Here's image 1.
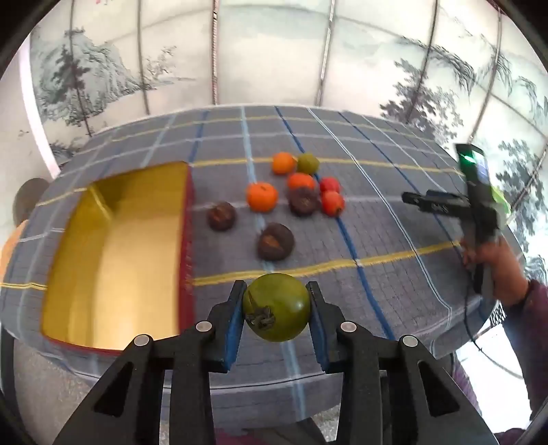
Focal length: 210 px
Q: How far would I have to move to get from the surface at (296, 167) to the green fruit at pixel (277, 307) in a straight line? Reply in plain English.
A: Around 10.7 inches.
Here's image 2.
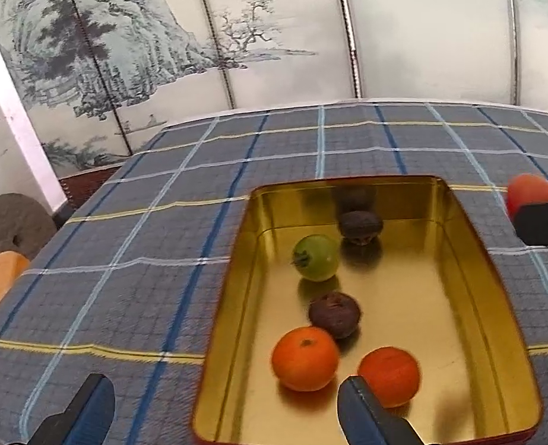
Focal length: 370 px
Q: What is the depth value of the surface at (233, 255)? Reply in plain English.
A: It's 9.8 inches away.
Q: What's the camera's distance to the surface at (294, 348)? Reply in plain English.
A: It's roughly 7.7 inches from the lens.
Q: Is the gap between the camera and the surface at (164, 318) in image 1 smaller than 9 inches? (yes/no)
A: Yes.
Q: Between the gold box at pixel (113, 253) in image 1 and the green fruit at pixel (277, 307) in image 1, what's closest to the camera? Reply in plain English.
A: The green fruit is closest.
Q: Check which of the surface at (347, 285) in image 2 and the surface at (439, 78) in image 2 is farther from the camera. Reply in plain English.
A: The surface at (439, 78) in image 2, by depth.
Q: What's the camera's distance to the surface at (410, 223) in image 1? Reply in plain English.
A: Roughly 11.0 inches.
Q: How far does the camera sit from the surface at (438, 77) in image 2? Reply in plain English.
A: Maybe 35.7 inches.
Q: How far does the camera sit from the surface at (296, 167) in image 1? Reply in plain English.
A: 12.8 inches from the camera.
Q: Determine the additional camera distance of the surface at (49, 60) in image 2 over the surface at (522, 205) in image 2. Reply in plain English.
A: 41.8 inches behind.
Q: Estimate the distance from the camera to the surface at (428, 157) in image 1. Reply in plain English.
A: About 18.7 inches from the camera.
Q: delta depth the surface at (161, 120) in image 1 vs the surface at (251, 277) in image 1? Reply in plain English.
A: The gap is 10.7 inches.
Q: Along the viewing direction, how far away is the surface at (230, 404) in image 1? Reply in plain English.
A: 5.1 inches or so.
